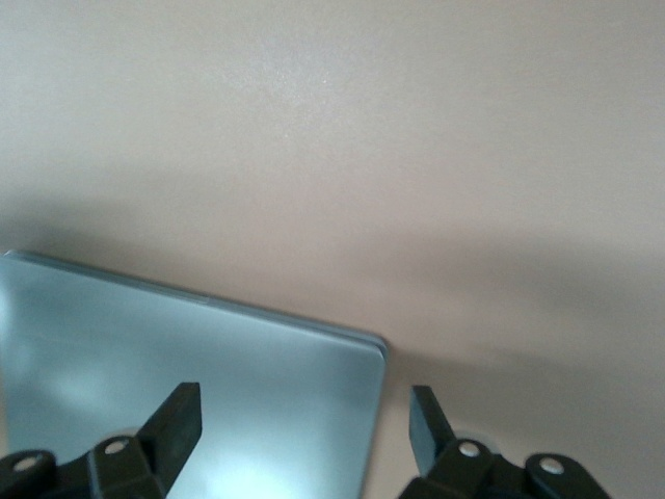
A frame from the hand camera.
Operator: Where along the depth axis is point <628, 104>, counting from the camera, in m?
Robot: 0.211 metres.
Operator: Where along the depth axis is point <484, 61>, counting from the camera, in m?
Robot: 0.222 metres.
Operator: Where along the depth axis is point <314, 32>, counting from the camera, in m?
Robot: 0.239 metres.
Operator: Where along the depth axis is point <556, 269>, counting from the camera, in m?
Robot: 0.233 metres.
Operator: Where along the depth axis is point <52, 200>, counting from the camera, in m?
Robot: 0.301 metres.
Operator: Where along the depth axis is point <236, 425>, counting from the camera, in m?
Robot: 0.294 metres.
